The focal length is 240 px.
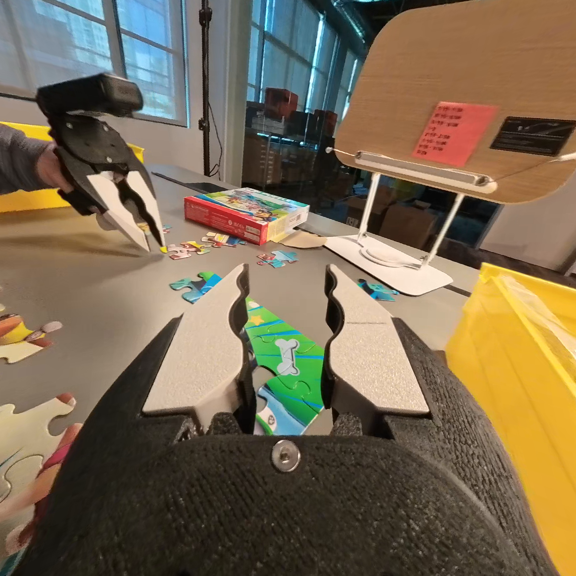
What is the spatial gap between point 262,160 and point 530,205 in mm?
3540

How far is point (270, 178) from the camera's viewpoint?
393.1 cm

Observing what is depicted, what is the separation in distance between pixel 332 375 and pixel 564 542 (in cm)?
11.4

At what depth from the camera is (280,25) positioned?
12.134 feet

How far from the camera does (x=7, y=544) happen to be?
10.7cm

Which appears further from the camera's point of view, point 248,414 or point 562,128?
point 562,128

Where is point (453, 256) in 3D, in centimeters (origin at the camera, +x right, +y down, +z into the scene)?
(197.2, -38.0, 287.5)

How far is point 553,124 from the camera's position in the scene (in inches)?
11.45

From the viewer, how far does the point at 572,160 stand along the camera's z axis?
282mm

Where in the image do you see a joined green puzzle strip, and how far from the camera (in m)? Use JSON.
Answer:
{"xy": [280, 358], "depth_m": 0.222}

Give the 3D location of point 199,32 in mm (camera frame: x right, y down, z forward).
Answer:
(-1024, -2956, 2800)

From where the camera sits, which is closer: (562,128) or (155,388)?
(155,388)

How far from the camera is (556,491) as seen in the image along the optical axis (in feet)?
0.323

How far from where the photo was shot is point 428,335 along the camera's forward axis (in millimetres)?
291

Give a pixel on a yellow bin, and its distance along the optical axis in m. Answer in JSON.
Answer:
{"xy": [514, 358], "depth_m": 0.147}

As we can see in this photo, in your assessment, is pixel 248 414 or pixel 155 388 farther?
pixel 248 414

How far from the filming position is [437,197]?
138.03 inches

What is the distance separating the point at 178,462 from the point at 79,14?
3.583 meters

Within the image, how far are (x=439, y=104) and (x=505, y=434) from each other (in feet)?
1.425
